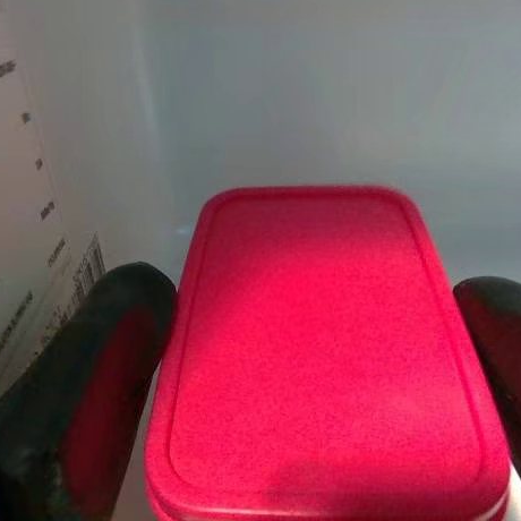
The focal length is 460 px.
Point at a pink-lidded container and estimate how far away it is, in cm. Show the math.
Location: (323, 393)
Endpoints: (165, 353), (475, 353)
Apparent span = 475 - 165 = 310 px
Real span: about 5.4 cm
Depth = focal length * real span / apparent span = 460 * 5.4 / 310 = 8.0 cm
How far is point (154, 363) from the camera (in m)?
0.084
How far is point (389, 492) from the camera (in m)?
0.064
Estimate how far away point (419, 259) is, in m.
0.096
